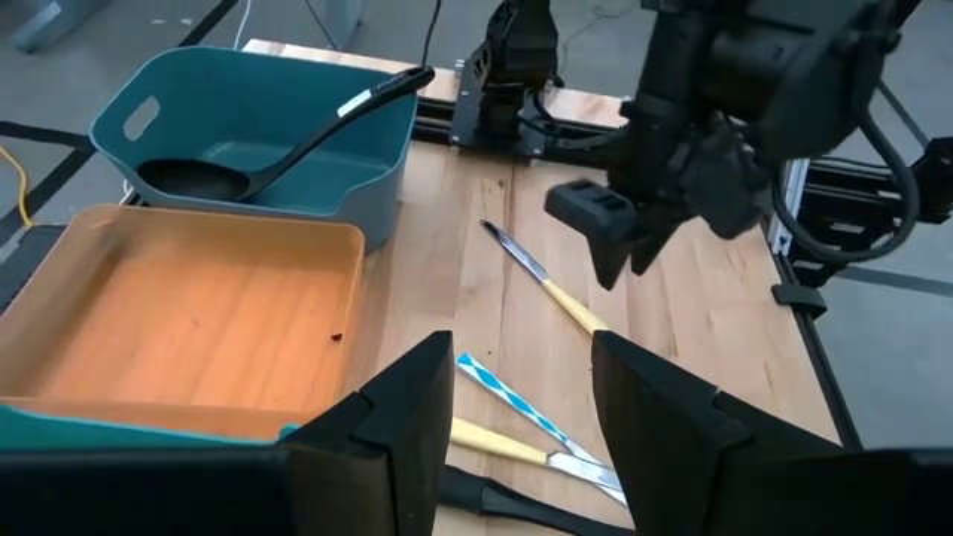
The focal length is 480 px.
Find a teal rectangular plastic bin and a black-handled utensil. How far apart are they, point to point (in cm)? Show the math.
Teal rectangular plastic bin: at (224, 106), depth ≈ 55.5 cm
Black-handled utensil: at (474, 493), depth ≈ 36.6 cm
Gap across the image ≈ 46.5 cm
Depth gap = 55.5 - 36.6 = 18.9 cm
Total distance = √(gap across the image² + depth gap²) = √(46.5² + 18.9²) = 50.2 cm
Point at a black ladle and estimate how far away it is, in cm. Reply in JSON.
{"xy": [186, 177], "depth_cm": 49.9}
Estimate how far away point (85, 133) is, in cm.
182.2
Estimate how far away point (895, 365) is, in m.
1.587
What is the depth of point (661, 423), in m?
0.072
